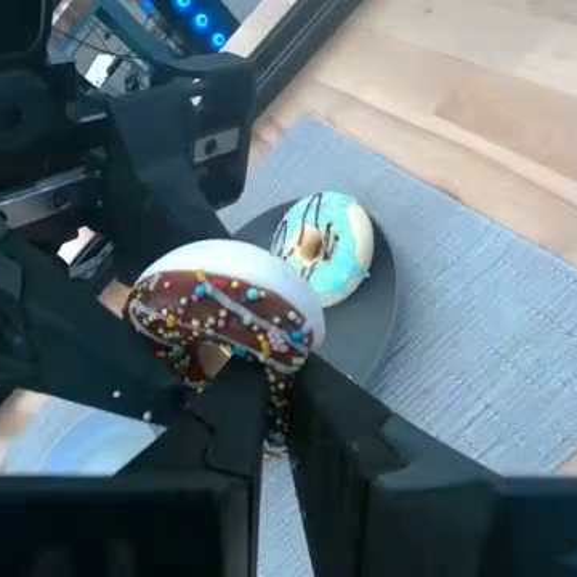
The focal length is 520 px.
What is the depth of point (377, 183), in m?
0.40
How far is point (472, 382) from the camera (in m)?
0.29
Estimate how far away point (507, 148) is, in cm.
33.7
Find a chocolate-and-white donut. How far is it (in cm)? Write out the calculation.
Position in the image: (221, 295)
Endpoints: (152, 266), (300, 365)
Size in the image = √((300 - 152)² + (365 - 266)²) = 178 px
Actual size ≈ 3.3 cm
Depth = focal length × actual size / size in the image = 520 × 3.3 / 178 = 9.6 cm
